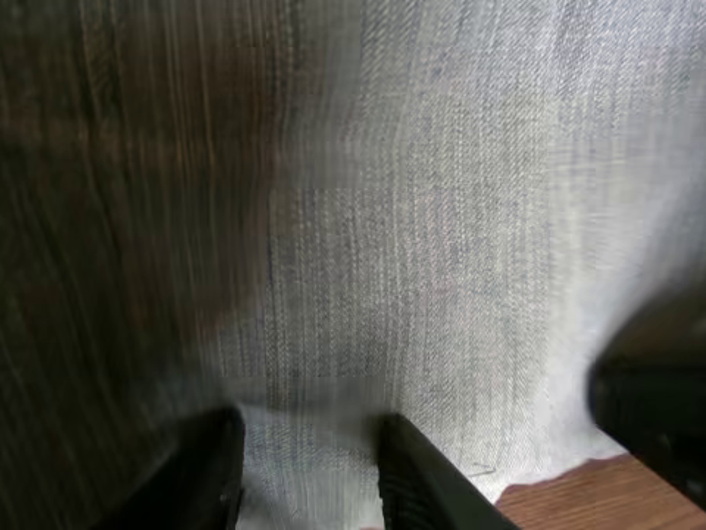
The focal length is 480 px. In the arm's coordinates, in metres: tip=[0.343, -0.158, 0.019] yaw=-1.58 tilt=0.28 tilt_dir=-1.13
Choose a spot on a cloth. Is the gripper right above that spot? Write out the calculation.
Cloth: pixel (328, 212)
Where the gripper would land: (303, 414)
Error right in the image ≈ 0.005 m
Error up in the image ≈ 0.043 m
Image right, in the arm's axes = (cos(yaw), sin(yaw)) = (cos(-1.58), sin(-1.58)) = (-0.009, -1.000)
Image up, in the arm's axes = (-sin(yaw), cos(yaw)) = (1.000, -0.009)
Move = error right × image right + error up × image up = 0.005 × (-0.009, -1.000) + 0.043 × (1.000, -0.009) = (0.043, -0.005) m
Goal = tip + move = (0.343, -0.158) + (0.043, -0.005) = (0.386, -0.163) m
Length of the move = √(0.043² + (-0.005)²) = 0.043 m
Lined up (within 0.02 m)? 0.043 ≥ 0.02, so no
